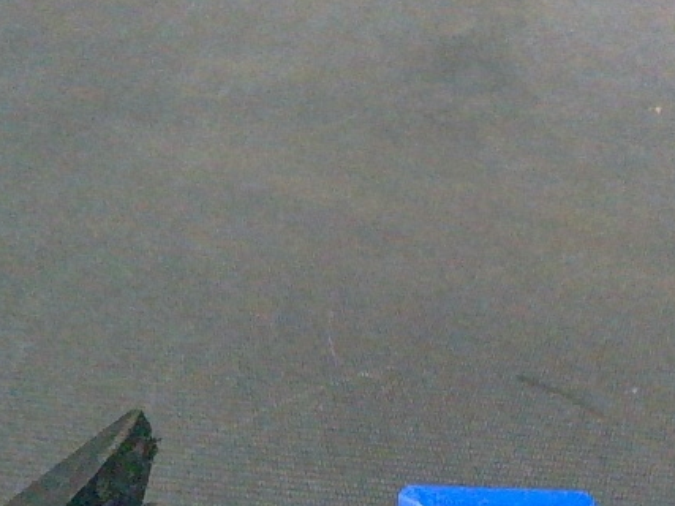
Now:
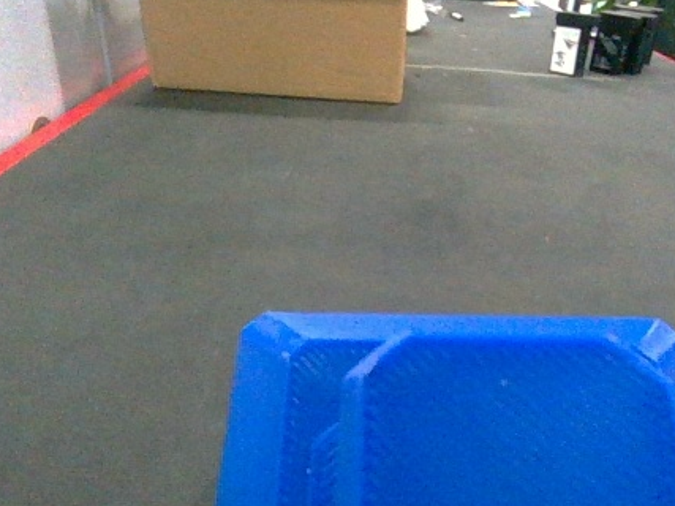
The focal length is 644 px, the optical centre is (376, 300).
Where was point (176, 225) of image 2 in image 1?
[51, 79]
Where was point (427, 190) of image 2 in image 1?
[466, 20]
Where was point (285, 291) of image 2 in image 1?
[184, 211]
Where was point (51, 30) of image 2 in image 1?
out of view
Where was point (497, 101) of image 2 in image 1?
out of view
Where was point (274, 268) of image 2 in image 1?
[180, 162]
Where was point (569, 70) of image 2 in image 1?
out of view
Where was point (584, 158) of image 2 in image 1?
out of view
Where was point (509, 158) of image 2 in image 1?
out of view
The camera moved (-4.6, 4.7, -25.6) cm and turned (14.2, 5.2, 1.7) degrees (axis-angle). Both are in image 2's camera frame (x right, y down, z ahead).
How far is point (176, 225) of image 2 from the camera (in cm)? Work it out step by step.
In image 1: (51, 79)
Lens distortion: small
With the camera's turn undone = (51, 79) rotated by (-14.2, -5.2, -1.7) degrees = (-11, 250)
Parallax in x = -11 − 176 = -187 px
Pixels from centre = -11 − 376 = -387 px
Depth = (focal length × move right − pixels from centre × move ahead) ÷ parallax = (644 × (-4.6) − (-387) × (-25.6)) ÷ (-187) = (-2962.4 − 9907.2) ÷ (-187) = -12869.6 ÷ (-187) = 68.8 cm
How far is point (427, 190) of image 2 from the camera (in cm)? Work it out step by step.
In image 1: (466, 20)
Lens distortion: small
With the camera's turn undone = (466, 20) rotated by (-14.2, -5.2, -1.7) degrees = (397, 195)
Parallax in x = 397 − 427 = -30 px
Pixels from centre = 397 − 376 = 21 px
Depth = (focal length × move right − pixels from centre × move ahead) ÷ parallax = (644 × (-4.6) − 21 × (-25.6)) ÷ (-30) = (-2962.4 − (-537.6)) ÷ (-30) = -2424.8 ÷ (-30) = 80.8 cm
